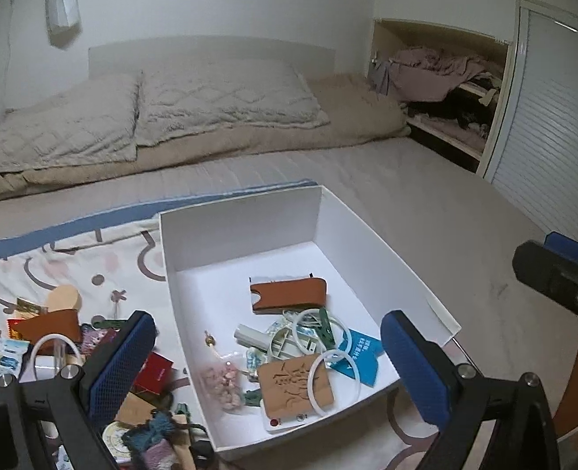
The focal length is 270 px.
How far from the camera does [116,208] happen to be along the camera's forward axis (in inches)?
18.80

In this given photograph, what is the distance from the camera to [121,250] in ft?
1.277

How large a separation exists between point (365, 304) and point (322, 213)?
6.12 inches

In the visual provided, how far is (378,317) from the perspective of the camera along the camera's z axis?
1.129 ft

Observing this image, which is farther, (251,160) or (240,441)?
(251,160)

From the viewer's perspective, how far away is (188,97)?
0.710m

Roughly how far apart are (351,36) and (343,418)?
53.61 inches

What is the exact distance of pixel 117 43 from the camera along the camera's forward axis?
67.6 centimetres

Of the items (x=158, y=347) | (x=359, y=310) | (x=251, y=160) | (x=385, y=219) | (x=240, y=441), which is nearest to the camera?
(x=240, y=441)

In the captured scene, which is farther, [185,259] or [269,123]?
[269,123]

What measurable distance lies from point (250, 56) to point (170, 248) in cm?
92.7

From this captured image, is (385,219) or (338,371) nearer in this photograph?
(338,371)

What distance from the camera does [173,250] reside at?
362 millimetres

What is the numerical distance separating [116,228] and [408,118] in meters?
1.201

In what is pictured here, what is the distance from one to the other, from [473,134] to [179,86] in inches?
46.79

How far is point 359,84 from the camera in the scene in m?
1.115

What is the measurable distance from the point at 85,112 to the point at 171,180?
0.400 metres

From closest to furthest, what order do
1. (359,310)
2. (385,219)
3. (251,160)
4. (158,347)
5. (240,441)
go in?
(240,441) → (158,347) → (359,310) → (385,219) → (251,160)

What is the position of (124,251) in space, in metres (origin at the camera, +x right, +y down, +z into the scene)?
(-0.271, 0.029, 0.389)

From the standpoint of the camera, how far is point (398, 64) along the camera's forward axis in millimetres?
1084

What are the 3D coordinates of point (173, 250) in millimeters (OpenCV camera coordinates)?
(-164, 23, 363)

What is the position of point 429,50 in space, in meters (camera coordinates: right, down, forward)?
(0.742, -0.925, 1.003)

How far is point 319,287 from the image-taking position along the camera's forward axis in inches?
13.58
